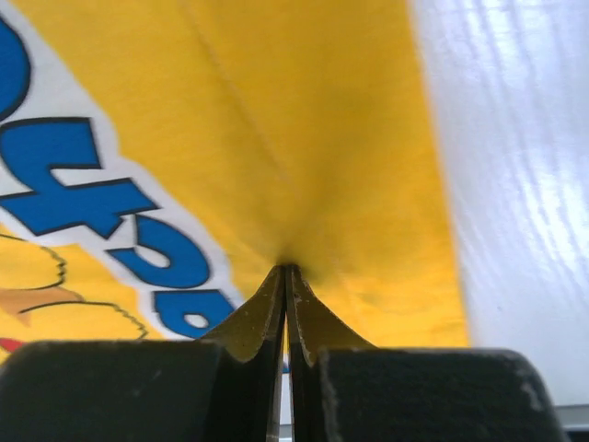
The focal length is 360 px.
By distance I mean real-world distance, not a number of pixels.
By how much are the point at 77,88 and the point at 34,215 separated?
59mm

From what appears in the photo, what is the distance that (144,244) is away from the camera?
13.9 cm

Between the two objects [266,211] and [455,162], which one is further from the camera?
[266,211]

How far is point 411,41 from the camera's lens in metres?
0.08

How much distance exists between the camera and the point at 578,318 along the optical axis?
5.74 inches

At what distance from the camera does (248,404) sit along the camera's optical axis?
0.167 ft

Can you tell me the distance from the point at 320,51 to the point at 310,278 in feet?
0.29

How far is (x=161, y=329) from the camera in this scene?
18.3 centimetres

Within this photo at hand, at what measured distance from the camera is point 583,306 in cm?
14.0

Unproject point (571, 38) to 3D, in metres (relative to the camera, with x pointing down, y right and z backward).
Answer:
(-0.041, 0.061, -0.078)

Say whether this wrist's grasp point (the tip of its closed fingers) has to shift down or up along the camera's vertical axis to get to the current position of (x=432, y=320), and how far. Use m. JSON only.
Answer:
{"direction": "down", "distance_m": 0.023}

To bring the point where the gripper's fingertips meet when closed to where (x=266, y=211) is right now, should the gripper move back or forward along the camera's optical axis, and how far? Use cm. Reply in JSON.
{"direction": "back", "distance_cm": 2.6}

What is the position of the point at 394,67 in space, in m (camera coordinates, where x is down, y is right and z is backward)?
(-0.038, 0.024, -0.087)

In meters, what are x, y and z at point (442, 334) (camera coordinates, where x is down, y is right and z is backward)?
(0.051, 0.069, -0.166)

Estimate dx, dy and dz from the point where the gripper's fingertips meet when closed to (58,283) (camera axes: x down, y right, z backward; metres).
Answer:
(0.006, -0.101, -0.010)

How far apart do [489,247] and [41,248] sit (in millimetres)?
169

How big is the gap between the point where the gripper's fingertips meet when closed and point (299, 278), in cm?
2.2

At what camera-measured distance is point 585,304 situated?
13.9cm

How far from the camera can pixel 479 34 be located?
8.0cm

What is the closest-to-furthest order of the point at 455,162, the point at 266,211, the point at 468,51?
1. the point at 468,51
2. the point at 455,162
3. the point at 266,211

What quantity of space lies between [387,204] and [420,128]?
0.03 m

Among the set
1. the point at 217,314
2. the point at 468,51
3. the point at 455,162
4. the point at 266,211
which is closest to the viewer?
the point at 468,51

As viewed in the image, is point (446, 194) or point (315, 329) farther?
point (446, 194)

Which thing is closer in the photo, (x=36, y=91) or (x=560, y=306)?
(x=36, y=91)

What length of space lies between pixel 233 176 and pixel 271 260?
4.0 centimetres

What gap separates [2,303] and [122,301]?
0.06 meters

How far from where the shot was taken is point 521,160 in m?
0.10
